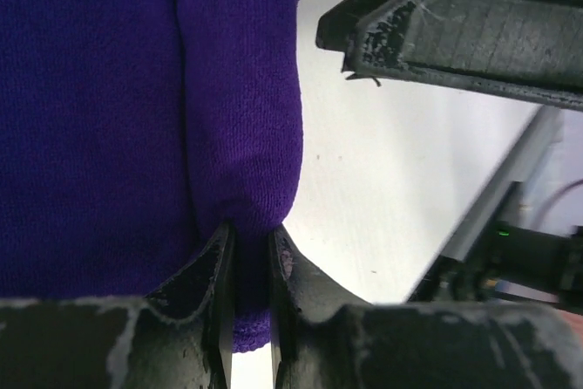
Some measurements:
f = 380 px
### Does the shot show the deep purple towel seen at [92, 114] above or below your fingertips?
above

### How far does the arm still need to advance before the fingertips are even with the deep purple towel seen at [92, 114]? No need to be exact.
10 millimetres

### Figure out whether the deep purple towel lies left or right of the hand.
left

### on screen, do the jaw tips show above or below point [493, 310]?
above

